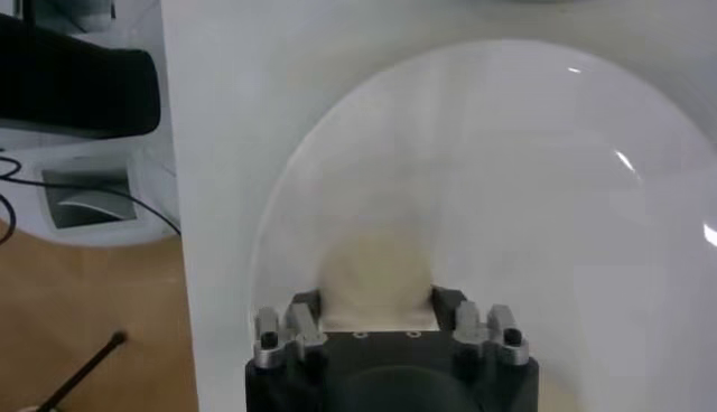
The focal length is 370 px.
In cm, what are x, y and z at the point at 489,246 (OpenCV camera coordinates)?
(8.4, 2.2, 24.3)

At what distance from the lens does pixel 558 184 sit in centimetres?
24.1

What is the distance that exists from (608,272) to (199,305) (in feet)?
0.893

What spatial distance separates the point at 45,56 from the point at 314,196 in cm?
63.6

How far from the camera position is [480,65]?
0.224 m

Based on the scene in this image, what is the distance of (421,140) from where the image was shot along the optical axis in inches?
9.18

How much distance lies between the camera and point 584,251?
9.58 inches

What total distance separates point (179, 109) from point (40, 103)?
524mm

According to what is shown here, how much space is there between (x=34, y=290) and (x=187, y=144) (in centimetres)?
104.1

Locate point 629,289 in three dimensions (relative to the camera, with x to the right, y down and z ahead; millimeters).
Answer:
(178, 51, 243)

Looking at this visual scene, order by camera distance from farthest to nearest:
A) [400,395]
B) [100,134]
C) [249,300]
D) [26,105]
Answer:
[100,134] > [26,105] > [249,300] > [400,395]

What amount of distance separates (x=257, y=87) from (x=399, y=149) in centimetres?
10.3

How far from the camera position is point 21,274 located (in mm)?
941

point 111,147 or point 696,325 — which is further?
point 111,147

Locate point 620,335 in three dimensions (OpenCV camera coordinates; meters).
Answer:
(0.173, 0.082, 0.244)

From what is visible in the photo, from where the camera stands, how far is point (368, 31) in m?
0.244

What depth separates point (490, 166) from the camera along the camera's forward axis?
0.240 m

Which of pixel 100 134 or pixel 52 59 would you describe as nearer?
pixel 52 59

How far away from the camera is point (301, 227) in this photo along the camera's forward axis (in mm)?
226

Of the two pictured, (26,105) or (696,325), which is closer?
(696,325)

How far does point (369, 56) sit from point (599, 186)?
175 mm

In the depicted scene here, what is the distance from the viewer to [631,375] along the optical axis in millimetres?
244

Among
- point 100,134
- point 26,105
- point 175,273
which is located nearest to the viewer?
point 26,105
